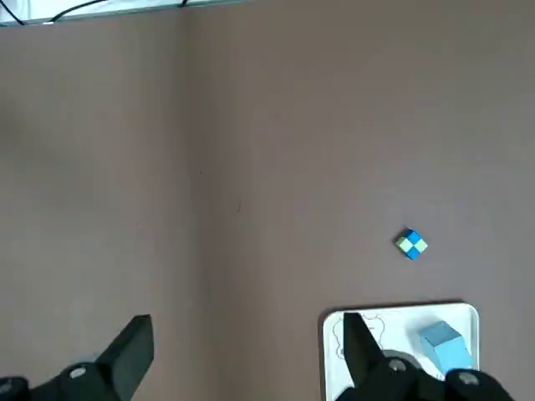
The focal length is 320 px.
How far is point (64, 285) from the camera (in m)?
0.619
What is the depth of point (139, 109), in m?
0.601
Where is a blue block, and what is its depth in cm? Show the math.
Location: (443, 344)
Opposite edges: (427, 356), (463, 341)
Apparent span = √((463 - 427)² + (356 - 341)²) = 39 px
Real span ≈ 7.2 cm
Distance from the camera = focal length × real span / apparent span = 320 × 7.2 / 39 = 59.1 cm
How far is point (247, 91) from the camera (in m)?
0.602
